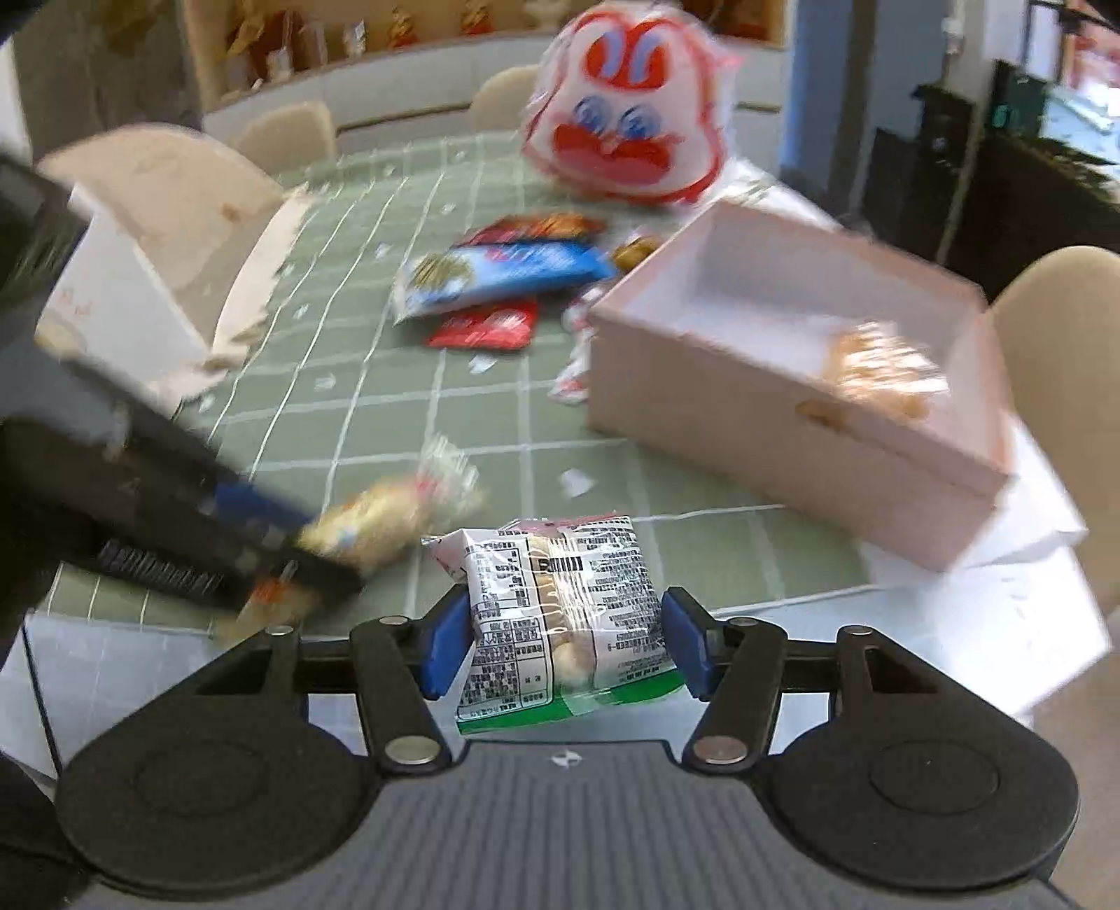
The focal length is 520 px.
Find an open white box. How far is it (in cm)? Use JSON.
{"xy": [141, 279], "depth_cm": 27.5}
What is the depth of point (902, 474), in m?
0.181
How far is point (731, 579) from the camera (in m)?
0.208
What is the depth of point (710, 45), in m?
0.344
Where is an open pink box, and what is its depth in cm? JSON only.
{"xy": [770, 448], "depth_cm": 20.9}
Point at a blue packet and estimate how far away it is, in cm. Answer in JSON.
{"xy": [505, 274], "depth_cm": 32.5}
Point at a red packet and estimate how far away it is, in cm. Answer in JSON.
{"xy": [484, 325], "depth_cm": 32.3}
